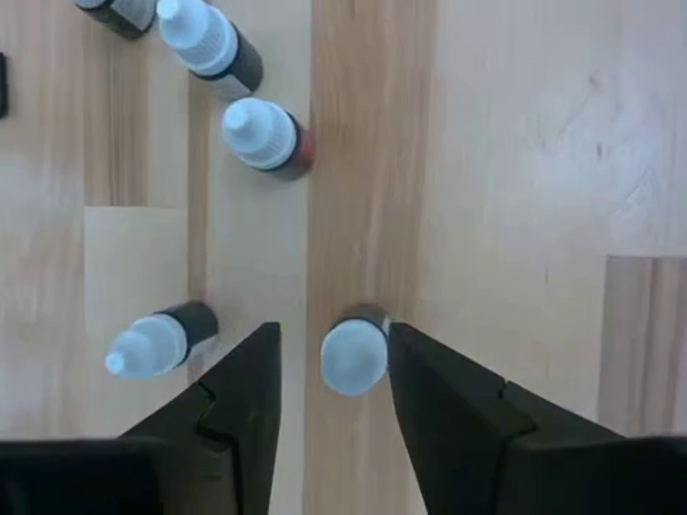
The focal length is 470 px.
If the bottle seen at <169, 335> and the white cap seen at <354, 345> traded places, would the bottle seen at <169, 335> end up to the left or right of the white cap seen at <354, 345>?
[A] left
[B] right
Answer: [B] right
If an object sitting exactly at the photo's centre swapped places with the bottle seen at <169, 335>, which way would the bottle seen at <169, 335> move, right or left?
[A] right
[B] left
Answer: [A] right
